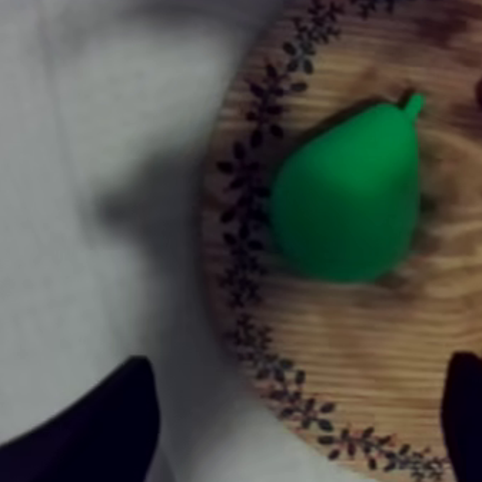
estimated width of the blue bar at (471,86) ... not found
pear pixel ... (349,190)
